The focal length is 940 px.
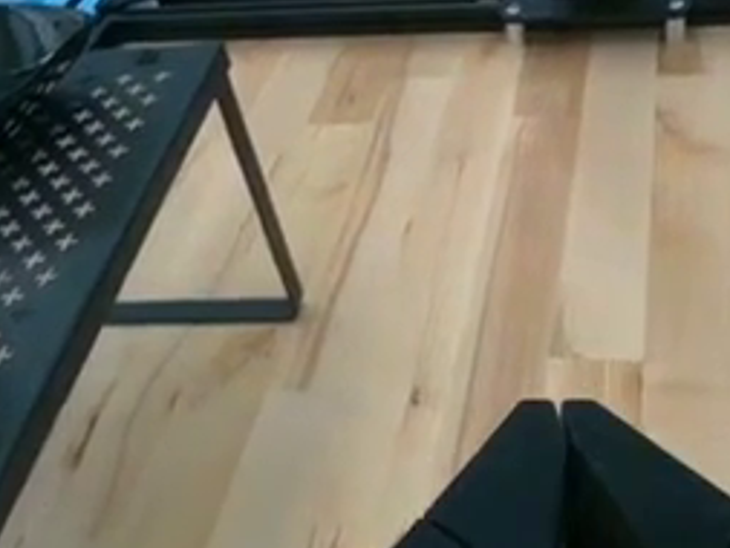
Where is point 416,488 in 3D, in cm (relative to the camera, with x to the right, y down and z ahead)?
(2.3, 9.1, 39.5)

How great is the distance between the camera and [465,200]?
20.71 inches

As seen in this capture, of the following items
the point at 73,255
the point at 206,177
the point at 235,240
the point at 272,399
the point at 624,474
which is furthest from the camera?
the point at 206,177

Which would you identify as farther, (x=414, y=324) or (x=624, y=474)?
(x=414, y=324)

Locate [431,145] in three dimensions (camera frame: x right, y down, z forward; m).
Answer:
(0.042, -0.078, 0.569)

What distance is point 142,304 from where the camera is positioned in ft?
1.691

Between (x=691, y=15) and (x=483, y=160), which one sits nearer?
(x=483, y=160)

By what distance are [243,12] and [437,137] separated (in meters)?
0.218

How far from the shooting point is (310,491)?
0.406m

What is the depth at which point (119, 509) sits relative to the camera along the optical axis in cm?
42.2

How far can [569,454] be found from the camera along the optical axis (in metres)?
0.089

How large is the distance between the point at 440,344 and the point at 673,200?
0.155 meters

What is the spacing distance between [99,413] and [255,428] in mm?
81

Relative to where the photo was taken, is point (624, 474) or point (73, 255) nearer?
point (624, 474)

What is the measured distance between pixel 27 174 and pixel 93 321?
3.22 inches

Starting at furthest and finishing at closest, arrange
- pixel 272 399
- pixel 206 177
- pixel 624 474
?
pixel 206 177 → pixel 272 399 → pixel 624 474

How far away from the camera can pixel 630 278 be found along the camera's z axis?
457 millimetres

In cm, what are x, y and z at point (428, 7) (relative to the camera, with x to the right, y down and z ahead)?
(4.6, -18.8, 66.2)

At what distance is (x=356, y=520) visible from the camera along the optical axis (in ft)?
1.284

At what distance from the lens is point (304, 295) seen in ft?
1.630

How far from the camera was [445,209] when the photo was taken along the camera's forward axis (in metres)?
0.523

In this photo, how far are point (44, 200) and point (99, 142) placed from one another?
33mm

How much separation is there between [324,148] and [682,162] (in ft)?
0.715
